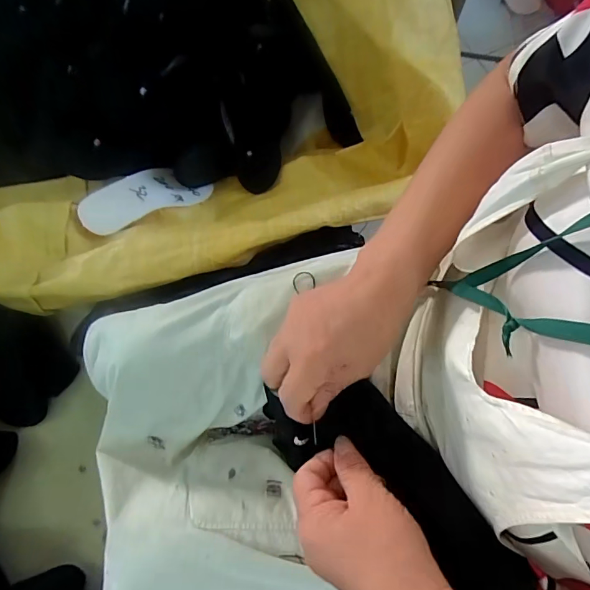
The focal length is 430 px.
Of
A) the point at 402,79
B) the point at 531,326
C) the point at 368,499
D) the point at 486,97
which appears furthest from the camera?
the point at 402,79

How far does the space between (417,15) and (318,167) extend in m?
0.296

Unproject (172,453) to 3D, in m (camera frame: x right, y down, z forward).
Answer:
(-0.131, 0.169, 0.456)

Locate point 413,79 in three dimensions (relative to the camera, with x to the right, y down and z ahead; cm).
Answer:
(18.1, -32.8, 65.2)

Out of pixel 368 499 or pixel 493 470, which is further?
pixel 368 499

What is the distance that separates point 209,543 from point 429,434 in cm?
20.4

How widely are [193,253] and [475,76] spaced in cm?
78.9

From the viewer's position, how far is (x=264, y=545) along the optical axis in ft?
1.179

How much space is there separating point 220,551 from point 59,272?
1.616 ft

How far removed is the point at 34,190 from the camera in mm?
808

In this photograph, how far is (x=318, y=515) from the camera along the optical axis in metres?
0.272

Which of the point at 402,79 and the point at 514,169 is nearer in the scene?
the point at 514,169

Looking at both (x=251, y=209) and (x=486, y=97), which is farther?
(x=251, y=209)

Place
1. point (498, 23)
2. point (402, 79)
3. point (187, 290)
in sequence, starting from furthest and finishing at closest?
1. point (498, 23)
2. point (187, 290)
3. point (402, 79)

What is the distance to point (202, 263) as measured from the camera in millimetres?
642

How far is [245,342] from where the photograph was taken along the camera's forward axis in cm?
40.7

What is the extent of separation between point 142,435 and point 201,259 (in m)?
0.275

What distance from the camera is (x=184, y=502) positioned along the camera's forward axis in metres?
0.385

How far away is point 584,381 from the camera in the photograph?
0.203 metres

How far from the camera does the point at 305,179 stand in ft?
2.758

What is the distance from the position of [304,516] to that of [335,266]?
0.783 ft

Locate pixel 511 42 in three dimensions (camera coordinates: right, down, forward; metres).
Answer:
(0.558, -0.651, 1.101)

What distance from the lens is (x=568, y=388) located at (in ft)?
0.690
